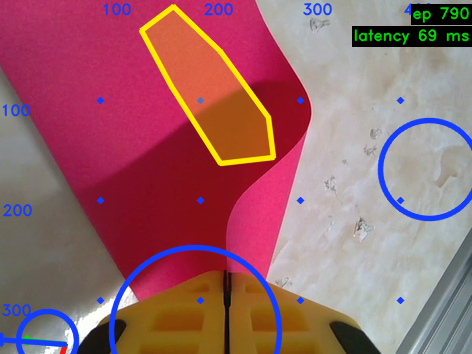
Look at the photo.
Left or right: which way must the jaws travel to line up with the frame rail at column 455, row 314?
Right, that's it.

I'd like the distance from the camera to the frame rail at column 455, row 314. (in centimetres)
Roughly 27 centimetres from the viewpoint.

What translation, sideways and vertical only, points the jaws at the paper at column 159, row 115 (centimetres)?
2 centimetres left and 4 centimetres up.

